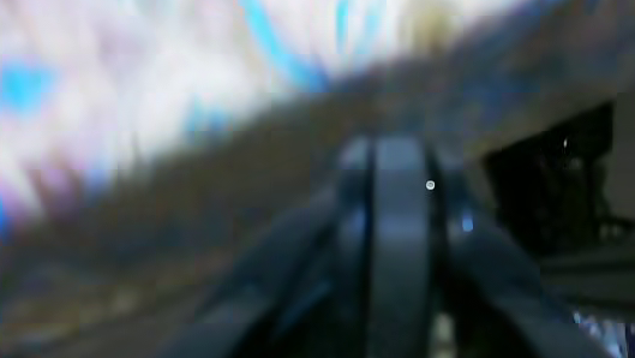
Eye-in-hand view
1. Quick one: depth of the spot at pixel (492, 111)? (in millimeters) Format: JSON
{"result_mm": 195}
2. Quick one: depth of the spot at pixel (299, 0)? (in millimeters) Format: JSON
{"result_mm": 168}
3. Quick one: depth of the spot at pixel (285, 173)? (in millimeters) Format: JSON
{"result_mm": 192}
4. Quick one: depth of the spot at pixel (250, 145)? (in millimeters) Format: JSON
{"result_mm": 177}
